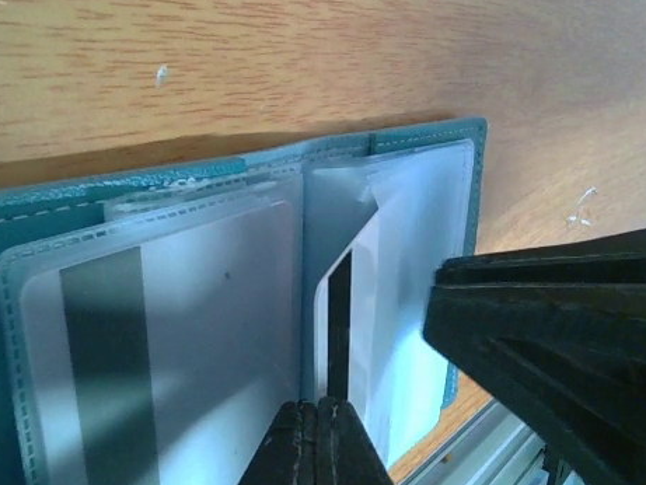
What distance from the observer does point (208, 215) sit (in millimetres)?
92

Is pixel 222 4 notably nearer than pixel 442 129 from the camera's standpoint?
Yes

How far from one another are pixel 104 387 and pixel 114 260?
1.9cm

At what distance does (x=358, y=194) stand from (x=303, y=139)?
0.058 feet

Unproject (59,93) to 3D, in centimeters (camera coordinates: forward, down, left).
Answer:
(7.9, -2.2, 3.8)

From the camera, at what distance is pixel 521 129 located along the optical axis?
21.0 cm

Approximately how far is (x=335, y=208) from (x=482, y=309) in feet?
0.140

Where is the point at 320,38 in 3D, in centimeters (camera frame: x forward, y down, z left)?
(11.6, -4.3, 0.1)

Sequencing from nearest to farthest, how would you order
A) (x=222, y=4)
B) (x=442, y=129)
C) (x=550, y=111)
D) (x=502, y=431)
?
(x=222, y=4) < (x=442, y=129) < (x=550, y=111) < (x=502, y=431)

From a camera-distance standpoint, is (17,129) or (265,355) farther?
(265,355)

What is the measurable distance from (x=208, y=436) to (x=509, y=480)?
0.261 m

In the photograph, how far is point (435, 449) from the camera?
22.1 cm

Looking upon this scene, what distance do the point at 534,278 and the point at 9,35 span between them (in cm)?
11.8

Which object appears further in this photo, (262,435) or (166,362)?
(262,435)

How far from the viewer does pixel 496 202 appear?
0.682ft

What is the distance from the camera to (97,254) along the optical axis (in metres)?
0.076

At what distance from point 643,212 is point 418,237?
36.4cm

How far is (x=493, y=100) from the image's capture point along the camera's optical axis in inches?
7.30

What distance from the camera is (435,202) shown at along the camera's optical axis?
5.78 inches

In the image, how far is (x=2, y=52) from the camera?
0.072 metres

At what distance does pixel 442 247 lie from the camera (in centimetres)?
15.5

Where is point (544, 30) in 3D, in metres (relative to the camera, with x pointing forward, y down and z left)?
(0.205, -0.079, -0.083)

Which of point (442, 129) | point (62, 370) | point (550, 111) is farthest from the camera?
point (550, 111)
